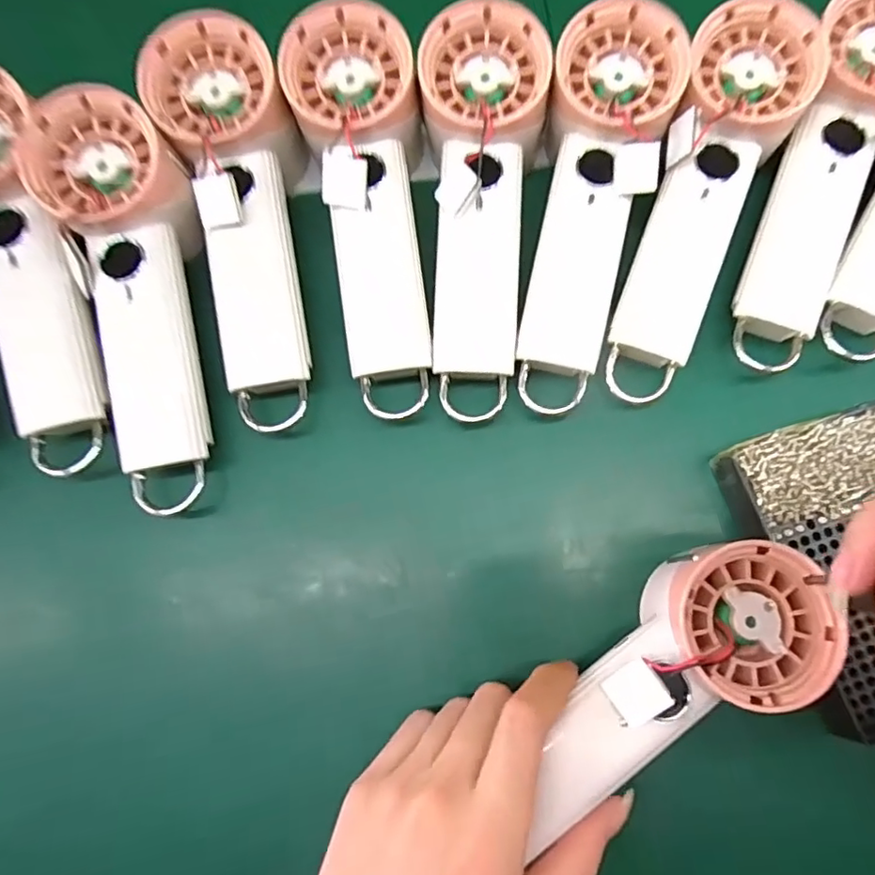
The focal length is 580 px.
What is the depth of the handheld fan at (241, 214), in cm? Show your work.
Edge pixels: (181, 13), (305, 416)
True size ≈ 21.1 cm
Size in the image = sqrt((305 - 181)^2 + (416 - 13)^2) = 422 px
Distance = focal length * true size / size in the image = 580 * 21.1 / 422 = 29.0 cm
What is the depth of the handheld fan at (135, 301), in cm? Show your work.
Edge pixels: (59, 88), (199, 497)
True size ≈ 21.0 cm
Size in the image = sqrt((199 - 59)^2 + (497 - 88)^2) = 432 px
Distance = focal length * true size / size in the image = 580 * 21.0 / 432 = 28.2 cm
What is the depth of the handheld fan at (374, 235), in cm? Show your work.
Edge pixels: (322, 0), (421, 409)
True size ≈ 21.0 cm
Size in the image = sqrt((421 - 322)^2 + (409 - 0)^2) = 421 px
Distance = focal length * true size / size in the image = 580 * 21.0 / 421 = 28.9 cm
